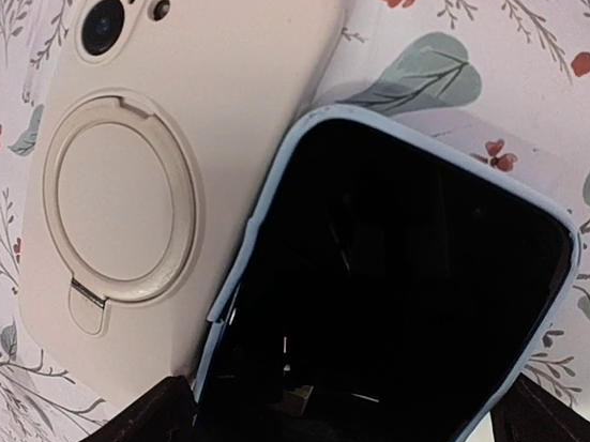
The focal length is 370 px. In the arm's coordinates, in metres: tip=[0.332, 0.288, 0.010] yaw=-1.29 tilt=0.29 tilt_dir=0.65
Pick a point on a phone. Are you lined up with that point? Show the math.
Phone: at (192, 61)
Going straight down, the gripper lands at: (340, 399)
Error right in the picture ~ -0.032 m
Error up in the picture ~ 0.090 m
Picture right, in the arm's axes = (cos(yaw), sin(yaw)) = (cos(-1.29), sin(-1.29)) = (0.277, -0.961)
Picture up, in the arm's axes = (-sin(yaw), cos(yaw)) = (0.961, 0.277)
Move = error right * picture right + error up * picture up = -0.032 * (0.277, -0.961) + 0.090 * (0.961, 0.277) = (0.078, 0.056) m
New position = tip + move = (0.332, 0.288) + (0.078, 0.056) = (0.410, 0.344) m
Distance to move = sqrt(0.078**2 + 0.056**2) = 0.096 m
Lined up (within 0.02 m)? 0.096 >= 0.02, so no
